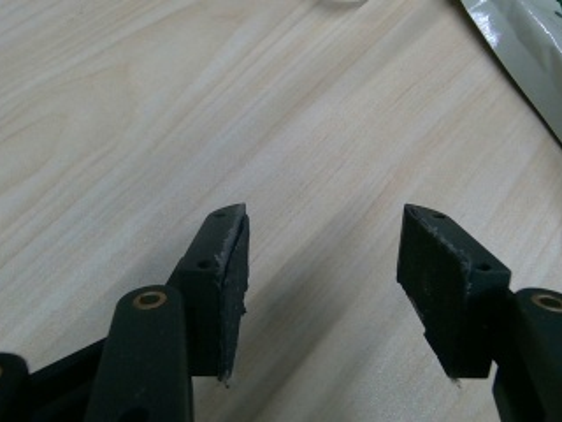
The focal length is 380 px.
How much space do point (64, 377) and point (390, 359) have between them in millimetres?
97

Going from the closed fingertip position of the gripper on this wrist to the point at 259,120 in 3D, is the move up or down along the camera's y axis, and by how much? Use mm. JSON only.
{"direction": "up", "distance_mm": 43}

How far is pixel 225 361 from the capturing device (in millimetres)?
75

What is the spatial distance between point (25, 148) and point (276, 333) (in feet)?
0.363

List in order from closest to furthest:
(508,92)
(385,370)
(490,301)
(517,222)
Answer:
1. (490,301)
2. (385,370)
3. (517,222)
4. (508,92)

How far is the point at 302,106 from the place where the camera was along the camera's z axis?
0.504 ft

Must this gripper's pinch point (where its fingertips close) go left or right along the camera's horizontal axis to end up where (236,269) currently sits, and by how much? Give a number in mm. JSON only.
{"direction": "left", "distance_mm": 23}

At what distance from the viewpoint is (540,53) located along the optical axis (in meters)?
0.155

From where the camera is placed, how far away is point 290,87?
6.14 inches

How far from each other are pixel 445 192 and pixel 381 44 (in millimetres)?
72

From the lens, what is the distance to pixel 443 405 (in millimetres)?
121

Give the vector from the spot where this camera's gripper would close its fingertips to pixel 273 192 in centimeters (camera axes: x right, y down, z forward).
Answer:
(-1.6, -1.4, 2.8)

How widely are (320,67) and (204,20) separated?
0.176 ft

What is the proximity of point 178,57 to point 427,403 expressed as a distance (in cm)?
15.7

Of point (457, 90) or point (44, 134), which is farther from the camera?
point (457, 90)

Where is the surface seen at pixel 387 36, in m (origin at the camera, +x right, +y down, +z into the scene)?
(0.048, -0.079, 0.169)

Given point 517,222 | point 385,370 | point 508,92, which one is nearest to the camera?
point 385,370

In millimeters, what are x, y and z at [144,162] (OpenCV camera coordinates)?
(-50, -18, 140)

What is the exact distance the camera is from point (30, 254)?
12.7 centimetres

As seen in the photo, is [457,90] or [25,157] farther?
[457,90]

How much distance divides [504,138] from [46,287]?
181 millimetres

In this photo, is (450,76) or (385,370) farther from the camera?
(450,76)

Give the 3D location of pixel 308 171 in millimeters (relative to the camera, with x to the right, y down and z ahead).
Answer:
(10, -15, 145)

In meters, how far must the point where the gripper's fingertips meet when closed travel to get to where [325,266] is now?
0.023

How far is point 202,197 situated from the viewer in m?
0.138

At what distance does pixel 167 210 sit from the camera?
13.5cm

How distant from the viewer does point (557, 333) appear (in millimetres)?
59
